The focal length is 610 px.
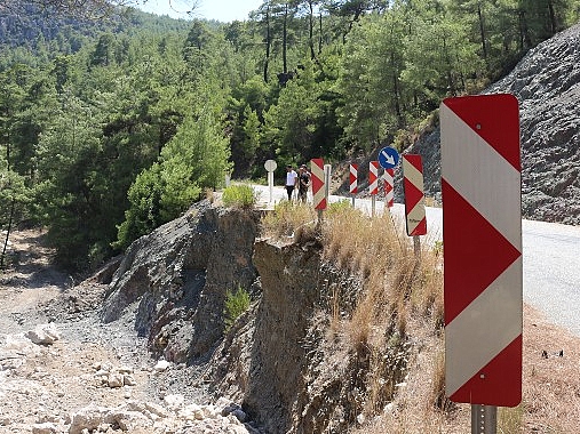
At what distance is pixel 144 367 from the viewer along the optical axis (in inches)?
767

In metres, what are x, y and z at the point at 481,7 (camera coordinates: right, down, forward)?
(11.78, -12.95, 36.86)

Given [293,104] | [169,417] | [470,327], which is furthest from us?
[293,104]

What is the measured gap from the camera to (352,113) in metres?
43.1

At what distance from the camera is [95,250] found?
1379 inches

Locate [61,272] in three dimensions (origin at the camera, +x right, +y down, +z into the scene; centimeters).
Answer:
(-1424, 346, 3841)

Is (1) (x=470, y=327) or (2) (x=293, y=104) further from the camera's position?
(2) (x=293, y=104)

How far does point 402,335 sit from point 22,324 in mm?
23901

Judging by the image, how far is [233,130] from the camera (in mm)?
61304

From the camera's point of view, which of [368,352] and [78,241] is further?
[78,241]

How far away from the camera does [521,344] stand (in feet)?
8.04

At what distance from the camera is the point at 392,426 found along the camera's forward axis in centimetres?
503

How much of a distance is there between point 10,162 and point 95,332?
33078mm

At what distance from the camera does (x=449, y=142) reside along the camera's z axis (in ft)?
8.24

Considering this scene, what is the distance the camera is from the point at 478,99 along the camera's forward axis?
2410 millimetres

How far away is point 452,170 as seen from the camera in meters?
2.51

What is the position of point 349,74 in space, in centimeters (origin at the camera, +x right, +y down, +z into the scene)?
(442, -1057, 4476)

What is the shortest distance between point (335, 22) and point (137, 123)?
4344 cm

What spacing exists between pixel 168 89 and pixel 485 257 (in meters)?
38.0

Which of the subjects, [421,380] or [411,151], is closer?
[421,380]

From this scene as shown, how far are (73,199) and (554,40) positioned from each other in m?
28.1

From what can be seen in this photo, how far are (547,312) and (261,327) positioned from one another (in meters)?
7.22

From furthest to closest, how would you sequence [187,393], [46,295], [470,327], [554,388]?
1. [46,295]
2. [187,393]
3. [554,388]
4. [470,327]
